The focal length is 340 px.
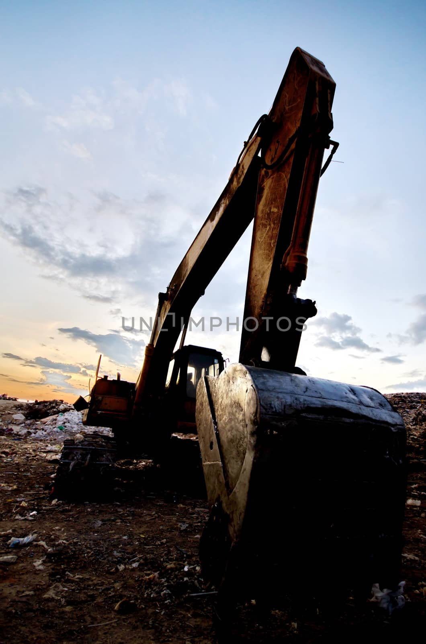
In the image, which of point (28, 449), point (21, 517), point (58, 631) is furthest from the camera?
point (28, 449)

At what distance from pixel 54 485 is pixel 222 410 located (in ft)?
13.0

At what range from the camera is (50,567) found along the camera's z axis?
271 centimetres

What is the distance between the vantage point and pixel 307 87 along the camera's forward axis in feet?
8.49

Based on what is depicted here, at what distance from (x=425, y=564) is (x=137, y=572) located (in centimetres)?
266

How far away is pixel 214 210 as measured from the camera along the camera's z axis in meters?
4.09

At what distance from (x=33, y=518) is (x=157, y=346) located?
9.42 feet

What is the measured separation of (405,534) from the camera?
4.03m

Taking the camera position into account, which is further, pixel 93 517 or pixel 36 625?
pixel 93 517

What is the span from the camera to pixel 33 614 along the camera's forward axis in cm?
209

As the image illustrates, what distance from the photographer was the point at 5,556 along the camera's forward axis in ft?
9.15

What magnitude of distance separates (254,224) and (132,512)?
3821 millimetres

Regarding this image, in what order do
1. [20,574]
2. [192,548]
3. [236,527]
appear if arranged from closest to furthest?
[236,527] < [20,574] < [192,548]

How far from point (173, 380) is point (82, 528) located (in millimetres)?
2889

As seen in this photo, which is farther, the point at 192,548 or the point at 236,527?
the point at 192,548

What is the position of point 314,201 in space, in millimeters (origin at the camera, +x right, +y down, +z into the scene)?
(701, -838, 2344)

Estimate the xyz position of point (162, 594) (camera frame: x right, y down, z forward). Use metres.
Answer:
(-0.35, 1.91, 2.37)

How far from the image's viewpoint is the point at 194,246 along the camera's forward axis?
463 cm

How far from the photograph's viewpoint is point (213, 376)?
6.98 ft

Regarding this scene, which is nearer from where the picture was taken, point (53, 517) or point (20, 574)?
point (20, 574)

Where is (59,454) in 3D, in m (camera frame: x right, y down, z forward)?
(-3.80, 3.27, 8.34)

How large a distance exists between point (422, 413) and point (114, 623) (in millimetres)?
11823

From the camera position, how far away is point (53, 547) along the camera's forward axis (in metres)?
3.06
